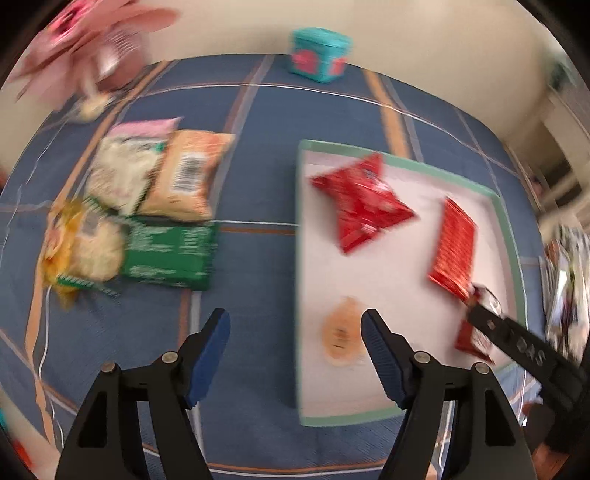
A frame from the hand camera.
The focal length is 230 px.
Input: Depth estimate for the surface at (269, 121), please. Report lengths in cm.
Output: 23.2 centimetres
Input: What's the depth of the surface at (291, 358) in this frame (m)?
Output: 0.156 metres
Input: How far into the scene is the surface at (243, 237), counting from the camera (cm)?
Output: 18.3 centimetres
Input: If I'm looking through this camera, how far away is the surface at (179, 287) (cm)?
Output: 16.2 centimetres
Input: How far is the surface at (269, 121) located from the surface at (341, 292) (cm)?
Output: 20.4 centimetres
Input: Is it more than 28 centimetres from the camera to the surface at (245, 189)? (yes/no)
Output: No
